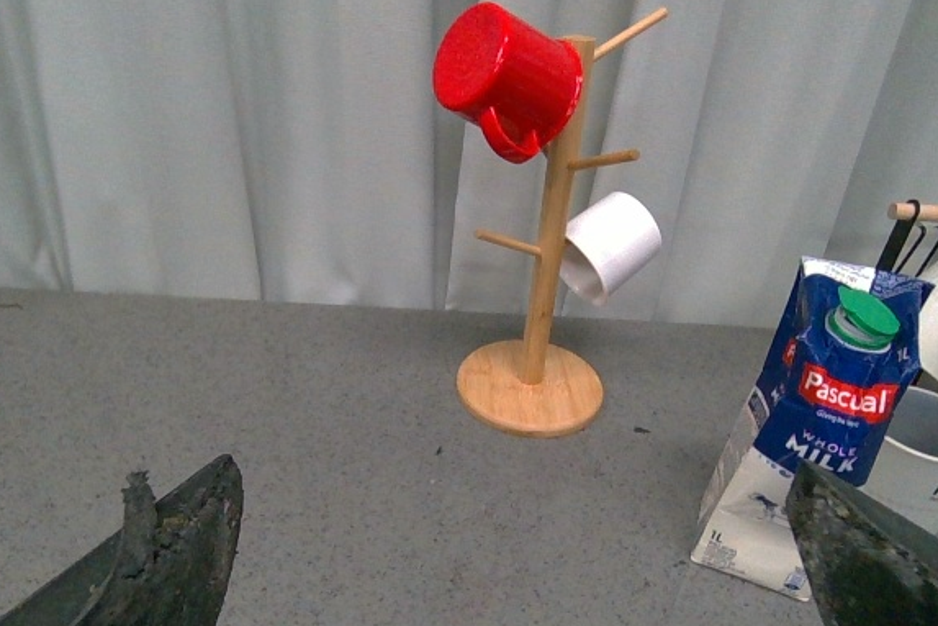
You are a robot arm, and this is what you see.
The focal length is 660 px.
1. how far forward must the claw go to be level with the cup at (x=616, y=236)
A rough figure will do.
Around 41 cm to go.
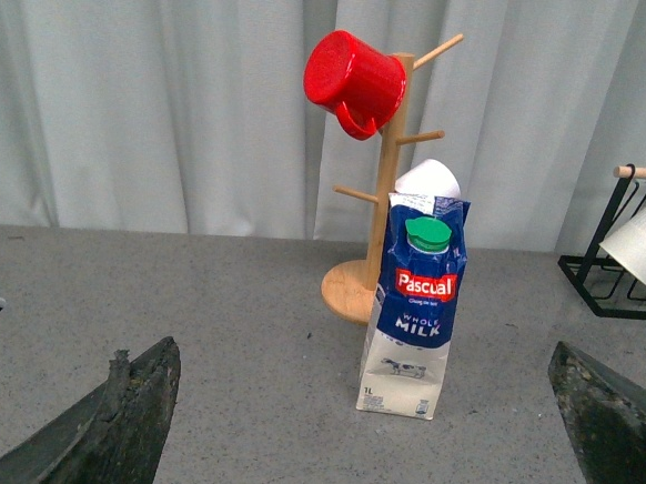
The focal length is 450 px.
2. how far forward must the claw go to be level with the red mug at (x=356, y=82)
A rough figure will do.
Around 33 cm to go.
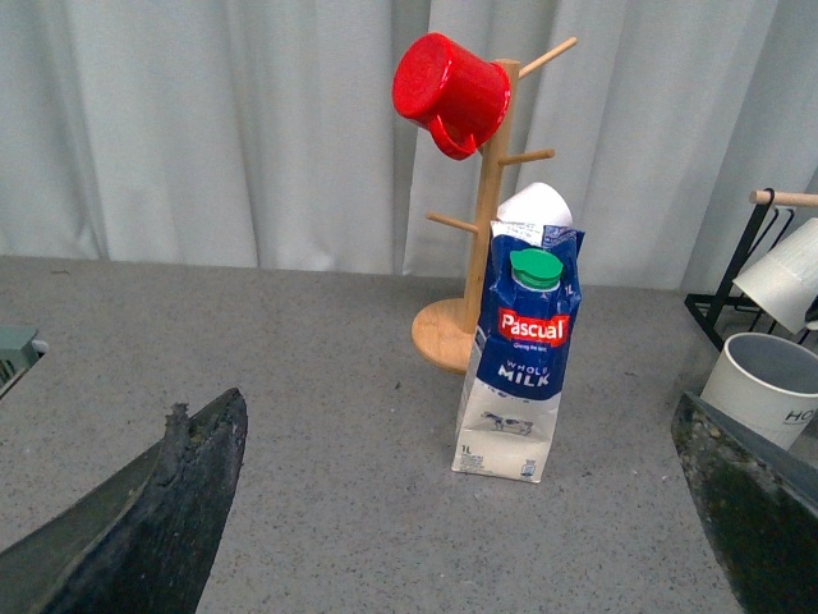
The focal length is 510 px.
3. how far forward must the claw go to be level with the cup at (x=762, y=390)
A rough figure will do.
Around 24 cm to go.
